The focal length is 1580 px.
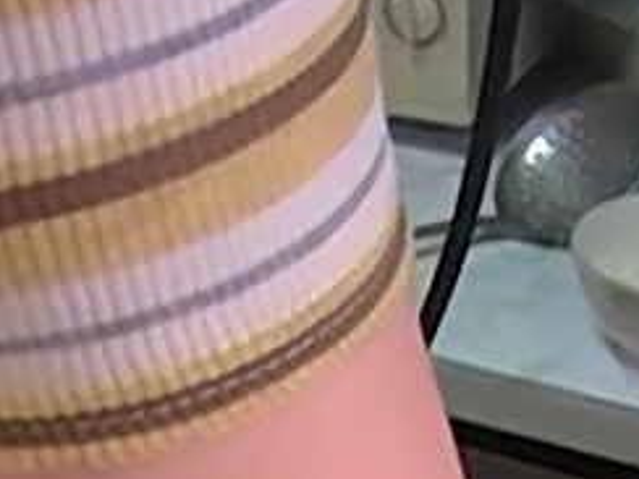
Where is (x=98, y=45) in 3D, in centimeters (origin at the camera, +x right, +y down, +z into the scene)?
(-2.7, -2.4, 19.9)

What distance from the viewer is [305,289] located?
22.3 centimetres

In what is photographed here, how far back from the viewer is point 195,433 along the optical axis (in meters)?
0.216

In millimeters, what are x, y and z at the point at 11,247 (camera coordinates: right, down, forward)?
(-38, 1, 203)

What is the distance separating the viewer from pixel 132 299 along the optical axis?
209 millimetres

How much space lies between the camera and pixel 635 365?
0.887m

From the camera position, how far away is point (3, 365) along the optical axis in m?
0.212

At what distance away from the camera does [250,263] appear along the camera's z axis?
215 mm

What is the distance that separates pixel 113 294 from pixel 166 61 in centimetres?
3.1

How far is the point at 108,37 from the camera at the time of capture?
7.84 inches

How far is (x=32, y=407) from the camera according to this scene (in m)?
0.215

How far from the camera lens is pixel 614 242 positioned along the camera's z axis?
2.980ft

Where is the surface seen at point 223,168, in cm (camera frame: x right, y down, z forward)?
(-1.2, -0.9, 20.9)
